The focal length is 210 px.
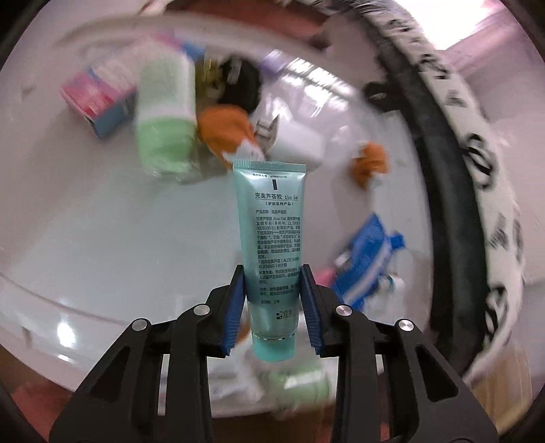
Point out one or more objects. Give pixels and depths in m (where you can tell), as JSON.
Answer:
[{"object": "green-and-white roll", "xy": [164, 119], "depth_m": 0.111}, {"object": "pink-and-blue box", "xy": [99, 99]}, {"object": "teal aloe gel tube", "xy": [271, 218], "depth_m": 0.095}, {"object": "white plastic tabletop", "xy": [102, 239], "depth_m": 0.119}]

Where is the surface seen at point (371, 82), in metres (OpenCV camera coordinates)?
(0.176, -0.250, 0.286)

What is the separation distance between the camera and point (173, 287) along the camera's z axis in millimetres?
136

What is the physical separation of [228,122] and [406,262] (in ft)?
0.93

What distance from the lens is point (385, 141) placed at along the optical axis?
0.978 ft

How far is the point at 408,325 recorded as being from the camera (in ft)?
0.20

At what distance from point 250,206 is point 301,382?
0.18 metres

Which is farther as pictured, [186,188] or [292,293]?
[186,188]

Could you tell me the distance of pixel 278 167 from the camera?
0.09 metres

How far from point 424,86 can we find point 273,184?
0.50 meters

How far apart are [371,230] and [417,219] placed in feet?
0.52

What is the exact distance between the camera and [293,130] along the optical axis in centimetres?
17.6

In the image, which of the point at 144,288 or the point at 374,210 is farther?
the point at 374,210

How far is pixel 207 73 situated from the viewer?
0.16m

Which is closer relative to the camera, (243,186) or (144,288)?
(243,186)

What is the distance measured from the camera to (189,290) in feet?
0.46

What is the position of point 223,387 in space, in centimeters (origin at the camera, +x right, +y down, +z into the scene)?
(-4.2, 13.8, 13.1)

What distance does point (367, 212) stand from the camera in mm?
235
